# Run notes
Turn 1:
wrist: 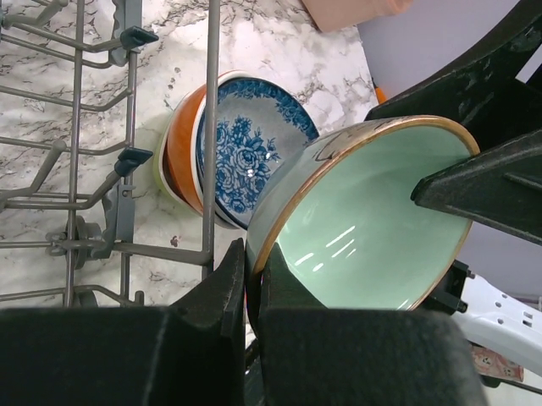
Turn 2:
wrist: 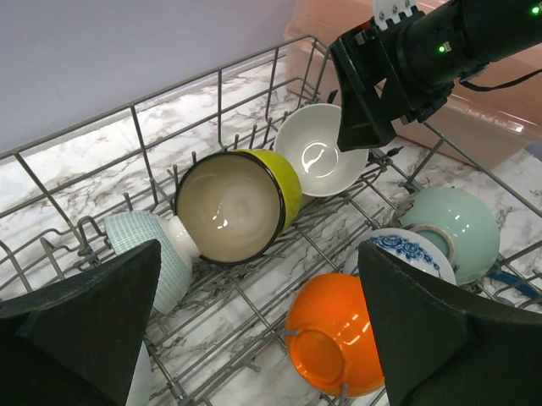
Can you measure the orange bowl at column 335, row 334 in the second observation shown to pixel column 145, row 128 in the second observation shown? approx 17.0 inches
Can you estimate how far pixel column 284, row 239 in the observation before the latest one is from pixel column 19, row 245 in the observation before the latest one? Looks like 6.6 inches.
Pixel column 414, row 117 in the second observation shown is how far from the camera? 11.3 inches, roughly.
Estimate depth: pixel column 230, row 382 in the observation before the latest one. Close to 3.0 inches.
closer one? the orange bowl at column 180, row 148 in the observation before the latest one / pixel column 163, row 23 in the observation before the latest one I'd say the orange bowl at column 180, row 148 in the observation before the latest one.
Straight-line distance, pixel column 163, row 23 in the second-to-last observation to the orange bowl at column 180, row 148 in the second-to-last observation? It's about 6.0 inches.
